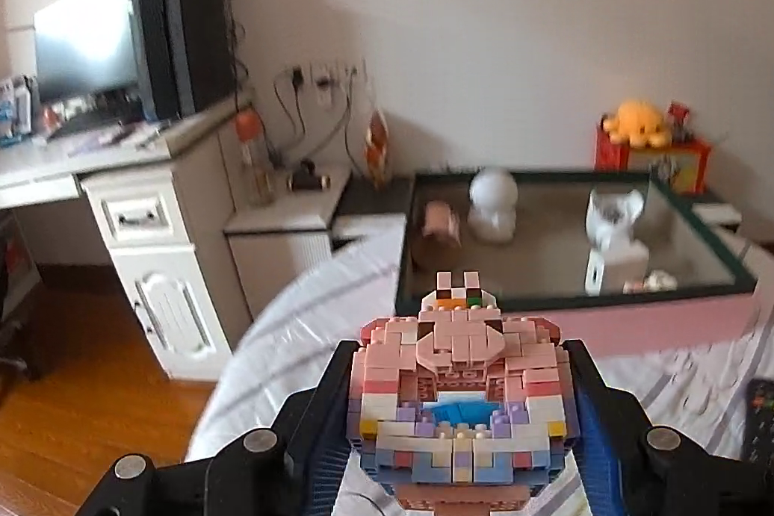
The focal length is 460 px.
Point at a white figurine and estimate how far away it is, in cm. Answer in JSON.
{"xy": [494, 191], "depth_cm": 45.0}
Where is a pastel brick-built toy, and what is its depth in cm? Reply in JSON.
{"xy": [461, 396], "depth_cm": 9.8}
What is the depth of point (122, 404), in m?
1.06
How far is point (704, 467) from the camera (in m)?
0.06
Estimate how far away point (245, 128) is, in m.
1.08
